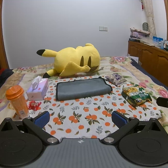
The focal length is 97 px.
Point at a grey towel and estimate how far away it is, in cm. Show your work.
Position in the image: (82, 89)
Edge pixels: (55, 92), (109, 84)
Apparent span = sqrt((109 - 55)^2 + (92 - 84)^2) = 55 px
Actual span ≈ 30.8 cm
Depth = focal length * actual span / apparent span = 97 * 30.8 / 55 = 54.3 cm
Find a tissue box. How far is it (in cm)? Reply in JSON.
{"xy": [37, 90], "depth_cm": 45.8}
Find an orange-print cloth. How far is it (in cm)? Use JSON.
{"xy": [80, 116], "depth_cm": 38.5}
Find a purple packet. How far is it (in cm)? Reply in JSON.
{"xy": [117, 78], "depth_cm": 60.6}
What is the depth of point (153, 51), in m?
1.135
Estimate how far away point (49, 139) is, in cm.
6.0
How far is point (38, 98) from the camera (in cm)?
47.3
